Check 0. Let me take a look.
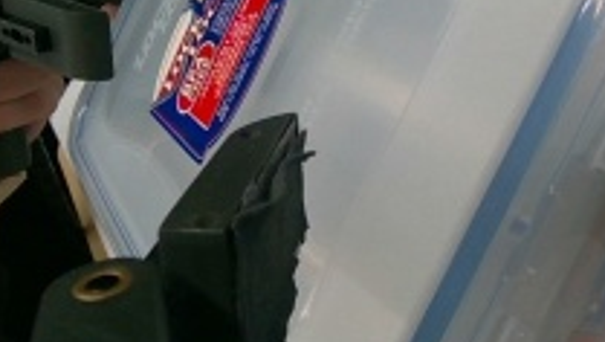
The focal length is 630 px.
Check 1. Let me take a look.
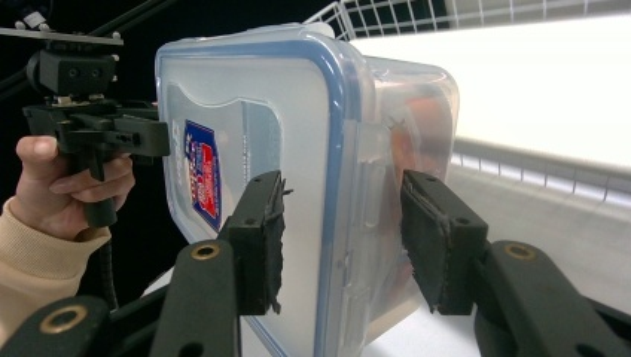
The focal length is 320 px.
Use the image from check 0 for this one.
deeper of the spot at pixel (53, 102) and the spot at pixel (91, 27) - the spot at pixel (53, 102)
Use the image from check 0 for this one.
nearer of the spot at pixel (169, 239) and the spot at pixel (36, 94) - the spot at pixel (169, 239)
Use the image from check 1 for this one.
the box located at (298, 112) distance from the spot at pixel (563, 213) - 0.360 m
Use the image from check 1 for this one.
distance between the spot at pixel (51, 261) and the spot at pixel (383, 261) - 0.342 m
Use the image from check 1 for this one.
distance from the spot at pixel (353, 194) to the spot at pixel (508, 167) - 0.397 m
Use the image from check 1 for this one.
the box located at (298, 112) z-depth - 0.097 m
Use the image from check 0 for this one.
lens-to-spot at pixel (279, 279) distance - 0.080 m
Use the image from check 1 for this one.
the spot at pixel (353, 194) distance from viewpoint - 0.087 m
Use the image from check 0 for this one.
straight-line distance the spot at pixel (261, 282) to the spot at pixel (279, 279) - 0.005 m
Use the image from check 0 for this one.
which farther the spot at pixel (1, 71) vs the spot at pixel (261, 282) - the spot at pixel (1, 71)
